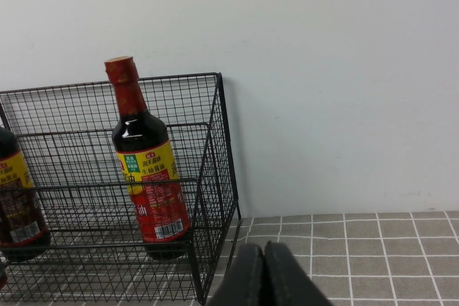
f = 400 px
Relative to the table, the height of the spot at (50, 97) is 0.225 metres.
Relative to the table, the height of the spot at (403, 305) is 0.000 metres.
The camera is 0.357 metres above the table.
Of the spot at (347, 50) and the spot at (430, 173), the spot at (430, 173) is lower.
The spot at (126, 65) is 0.284 metres above the table.
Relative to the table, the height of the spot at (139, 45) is 0.285 metres.
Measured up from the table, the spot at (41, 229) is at 0.078 metres.
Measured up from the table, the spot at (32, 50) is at 0.296 metres.
